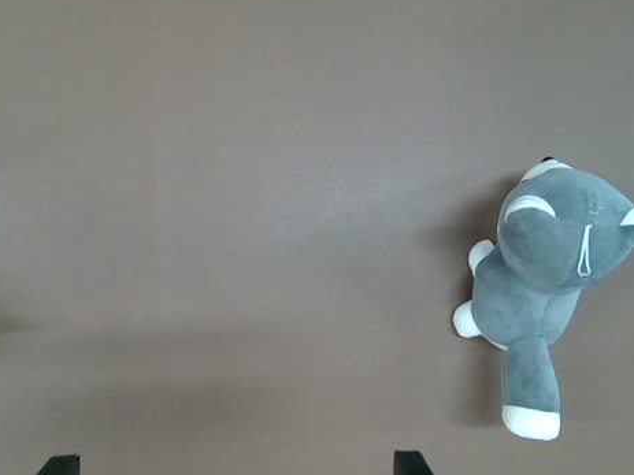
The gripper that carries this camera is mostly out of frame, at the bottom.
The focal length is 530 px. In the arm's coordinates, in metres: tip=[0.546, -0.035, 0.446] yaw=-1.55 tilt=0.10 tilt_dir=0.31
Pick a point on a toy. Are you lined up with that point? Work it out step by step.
Toy: pixel (566, 226)
Going straight down, the gripper lands at: (271, 312)
Gap right in the picture ≈ 0.262 m
Gap up in the picture ≈ 0.087 m
Picture right, in the arm's axes = (cos(yaw), sin(yaw)) = (cos(-1.55), sin(-1.55)) = (0.021, -1.000)
Picture up, in the arm's axes = (-sin(yaw), cos(yaw)) = (1.000, 0.021)
Move = gap right × picture right + gap up × picture up = 0.262 × (0.021, -1.000) + 0.087 × (1.000, 0.021) = (0.093, -0.260) m
Goal = tip + move = (0.546, -0.035) + (0.093, -0.260) = (0.639, -0.295) m
Length of the move = √(0.093² + (-0.260)²) = 0.276 m
Lined up (within 0.02 m)? 0.276 ≥ 0.02, so no
